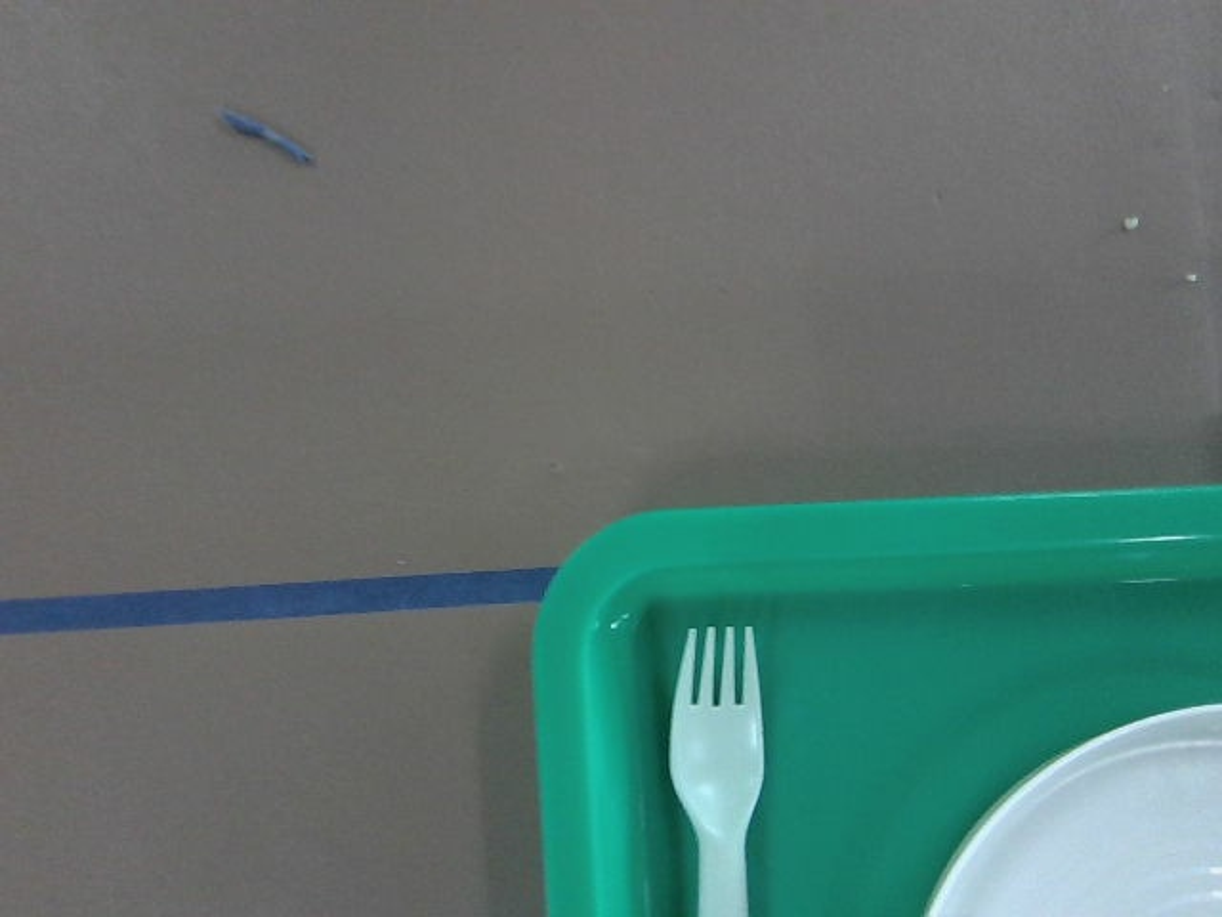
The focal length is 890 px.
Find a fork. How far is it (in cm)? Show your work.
Pixel: (715, 726)
Endpoints: (671, 771), (762, 771)
Apparent size = 762 − 671 = 91 px
Physical size ≈ 2.5 cm
Depth = focal length × physical size / apparent size = 890 × 2.5 / 91 = 24.5 cm
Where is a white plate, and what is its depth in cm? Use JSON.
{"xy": [1114, 830], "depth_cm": 23.7}
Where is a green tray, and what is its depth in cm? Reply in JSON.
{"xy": [948, 640], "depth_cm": 24.9}
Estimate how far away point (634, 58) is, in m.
0.264
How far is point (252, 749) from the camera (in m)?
0.257
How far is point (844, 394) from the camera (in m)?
0.257
